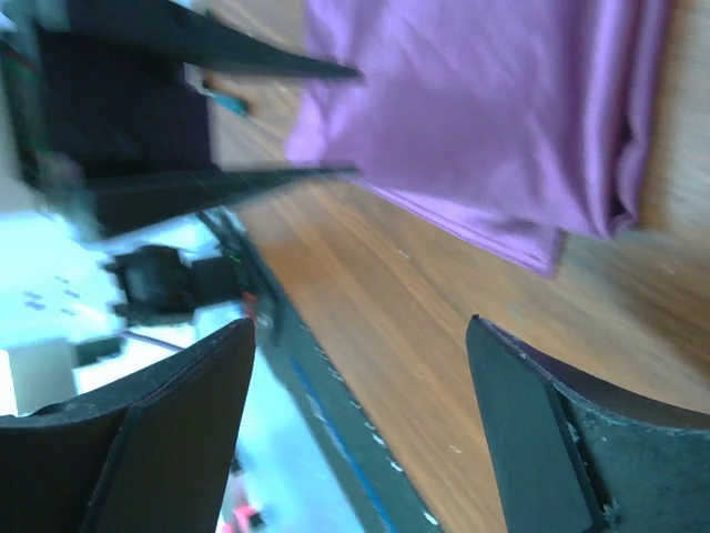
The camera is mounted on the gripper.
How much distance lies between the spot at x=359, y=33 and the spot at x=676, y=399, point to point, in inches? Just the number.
9.5
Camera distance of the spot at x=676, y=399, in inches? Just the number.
5.9
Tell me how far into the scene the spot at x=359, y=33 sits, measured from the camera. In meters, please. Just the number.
0.258
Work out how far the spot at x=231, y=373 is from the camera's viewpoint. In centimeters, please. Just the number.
12.3
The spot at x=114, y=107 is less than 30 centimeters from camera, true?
yes
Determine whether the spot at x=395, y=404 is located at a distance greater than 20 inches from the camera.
no
